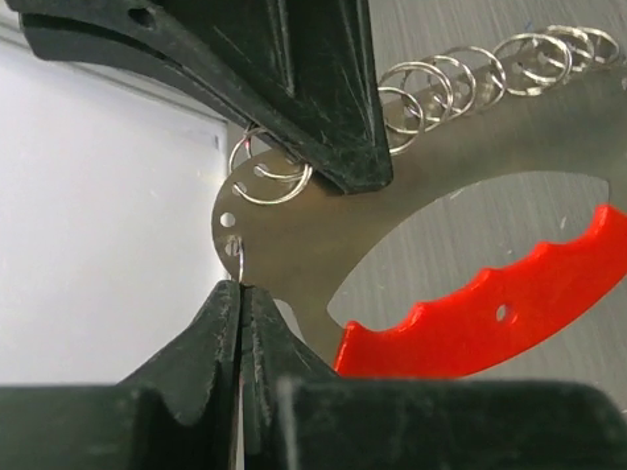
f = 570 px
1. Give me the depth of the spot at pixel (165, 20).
Somewhere near 0.147 meters.
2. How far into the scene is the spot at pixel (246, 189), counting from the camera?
0.164 meters, roughly.
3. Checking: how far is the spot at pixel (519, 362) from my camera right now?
0.474 meters.
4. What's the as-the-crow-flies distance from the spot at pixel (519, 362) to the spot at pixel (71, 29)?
Around 0.422 meters.
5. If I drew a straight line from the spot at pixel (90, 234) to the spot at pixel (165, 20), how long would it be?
Estimated: 0.726 meters.
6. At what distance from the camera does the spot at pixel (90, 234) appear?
That's 0.811 meters.
